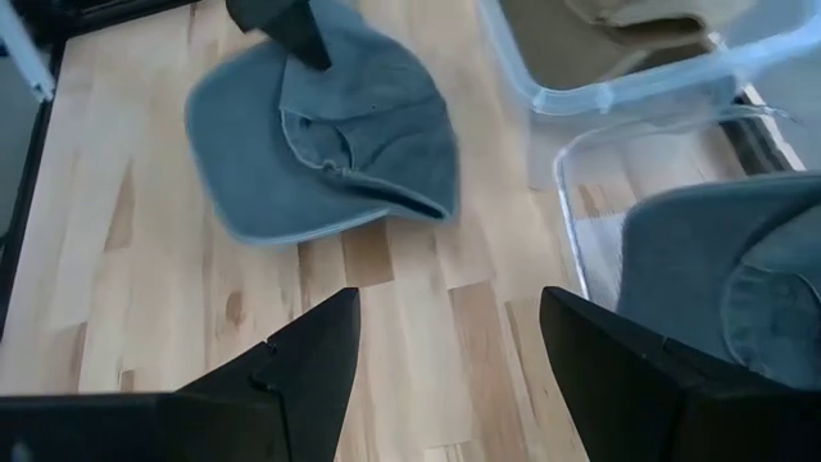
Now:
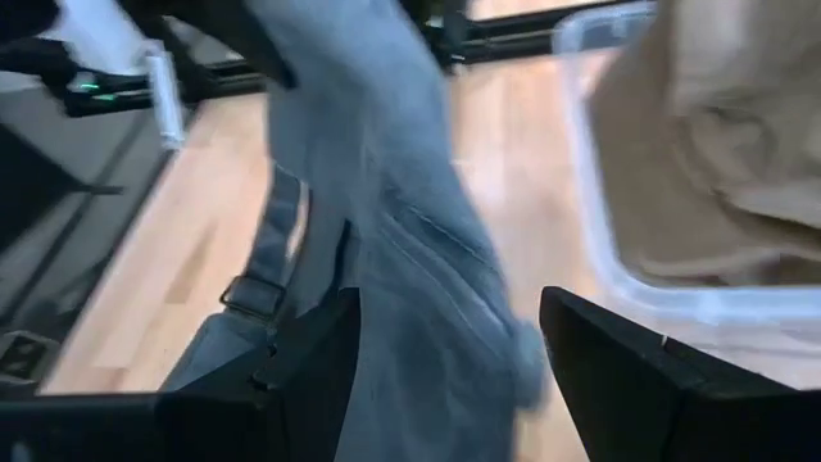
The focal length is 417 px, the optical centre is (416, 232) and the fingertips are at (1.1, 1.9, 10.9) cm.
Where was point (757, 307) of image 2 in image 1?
[637, 88]
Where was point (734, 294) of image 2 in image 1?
[620, 81]
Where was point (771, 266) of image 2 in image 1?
[644, 65]
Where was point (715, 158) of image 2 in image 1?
out of view
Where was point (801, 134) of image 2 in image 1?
out of view
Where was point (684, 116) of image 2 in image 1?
out of view
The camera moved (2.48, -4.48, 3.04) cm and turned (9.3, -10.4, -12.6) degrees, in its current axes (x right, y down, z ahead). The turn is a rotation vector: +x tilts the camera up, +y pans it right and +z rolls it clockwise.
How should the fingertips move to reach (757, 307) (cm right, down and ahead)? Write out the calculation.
Same point in image 1: (637, 88)
Lens distortion: small
With the camera's turn undone = (637, 88) rotated by (-9.3, 10.4, 12.6) degrees = (757, 211)
Shift in y = 211 - 307 = -96 px
Pixels from centre = 211 - 232 = -21 px
Depth = (focal length * move down - pixels from centre * move ahead) / shift = (417 * (-4.48) - (-21) * 3.04) / (-96) = (-1868.16 - (-63.84)) / (-96) = -1804.32 / (-96) = 18.8 cm
Right of the camera ≈ 15.6 cm
Down from the camera ≈ 3.5 cm
Offset = (right, down, depth) - fingertips = (15.6, 3.5, 18.8) - (1.1, 1.9, 10.9) = (14.5, 1.6, 7.9) cm
Is that point where the fingertips would close? no
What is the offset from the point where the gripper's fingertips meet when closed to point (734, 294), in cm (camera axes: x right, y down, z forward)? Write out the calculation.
Same point in image 1: (620, 81)
Lens distortion: small
With the camera's turn undone = (620, 81) rotated by (-9.3, 10.4, 12.6) degrees = (738, 200)
Shift in y = 200 - 294 = -94 px
Pixels from centre = 200 - 232 = -32 px
Depth = (focal length * move down - pixels from centre * move ahead) / shift = (417 * (-4.48) - (-32) * 3.04) / (-94) = (-1868.16 - (-97.28)) / (-94) = -1770.88 / (-94) = 18.8 cm
Right of the camera ≈ 14.5 cm
Down from the camera ≈ 2.9 cm
Offset = (right, down, depth) - fingertips = (14.5, 2.9, 18.8) - (1.1, 1.9, 10.9) = (13.4, 1.0, 7.9) cm
Is that point where the fingertips would close? no
